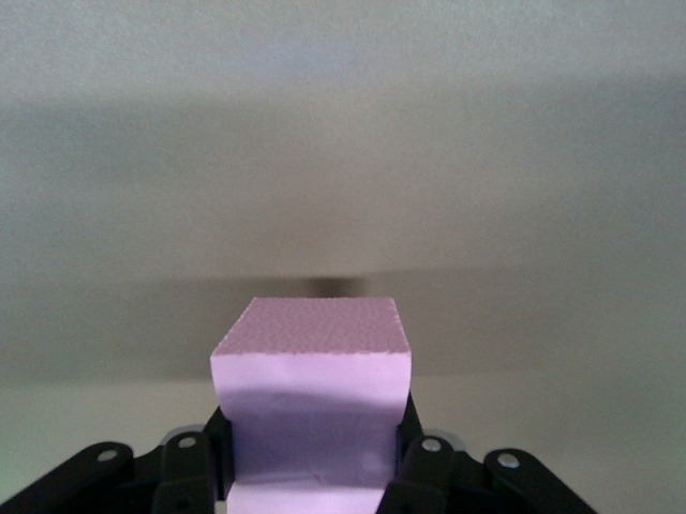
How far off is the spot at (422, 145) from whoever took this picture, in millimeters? 173mm.
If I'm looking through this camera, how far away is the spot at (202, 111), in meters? 0.167m.
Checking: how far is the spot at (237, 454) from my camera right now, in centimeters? 12.6cm.
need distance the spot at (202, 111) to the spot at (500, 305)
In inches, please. 6.5in.
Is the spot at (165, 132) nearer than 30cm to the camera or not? Yes.
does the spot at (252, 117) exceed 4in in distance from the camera Yes.
